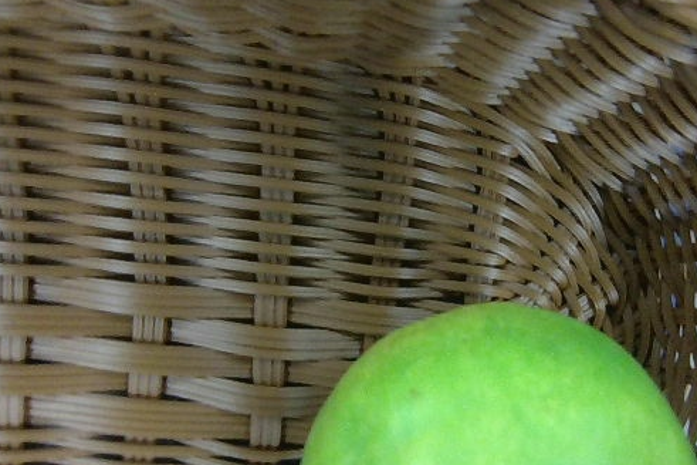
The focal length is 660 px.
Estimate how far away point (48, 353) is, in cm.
17.5
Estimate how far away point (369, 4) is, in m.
0.154
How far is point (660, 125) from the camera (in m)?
0.169
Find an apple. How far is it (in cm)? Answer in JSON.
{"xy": [494, 444], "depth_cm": 12.4}
